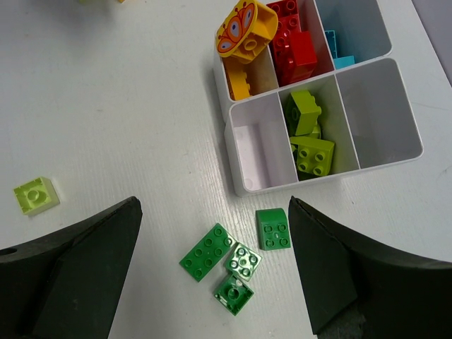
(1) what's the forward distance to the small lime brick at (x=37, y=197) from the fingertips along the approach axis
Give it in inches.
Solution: roughly 3.5 in
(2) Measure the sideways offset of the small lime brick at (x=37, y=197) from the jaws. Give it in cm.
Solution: left 20.6 cm
